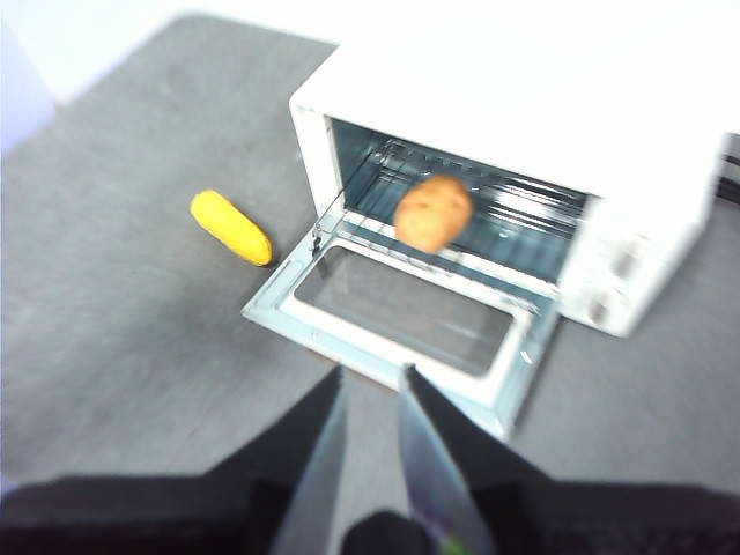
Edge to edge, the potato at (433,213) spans 7.9 centimeters.
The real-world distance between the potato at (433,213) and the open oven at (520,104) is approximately 12.0 centimeters.
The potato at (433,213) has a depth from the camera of 48.2 centimeters.
